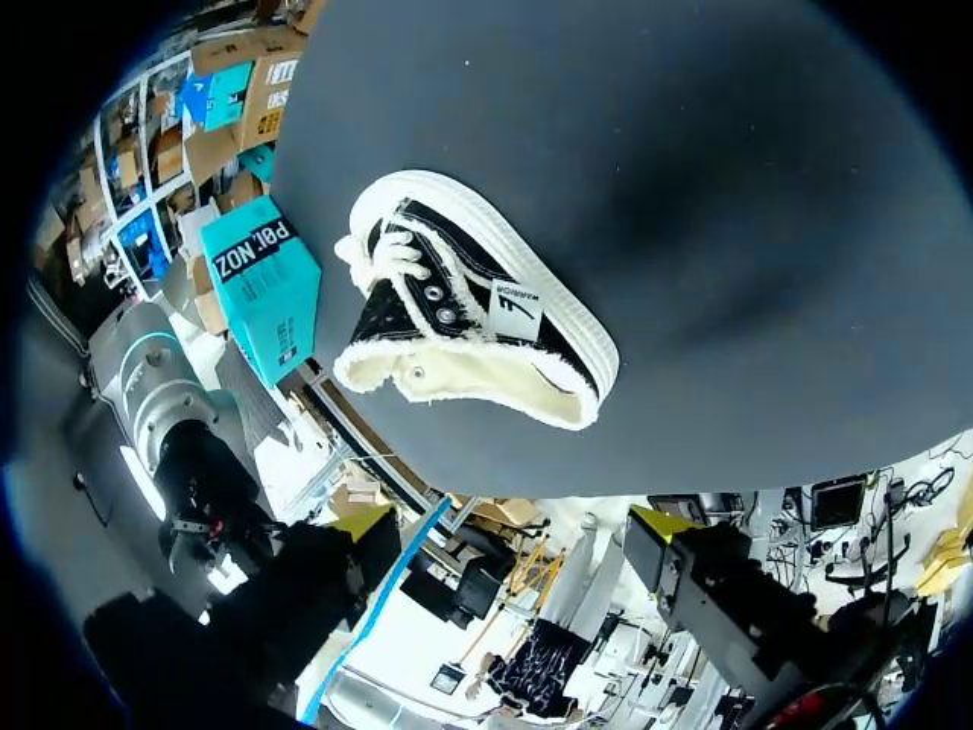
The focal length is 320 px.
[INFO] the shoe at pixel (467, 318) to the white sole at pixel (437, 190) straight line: 11 centimetres
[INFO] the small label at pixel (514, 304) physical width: 3 centimetres
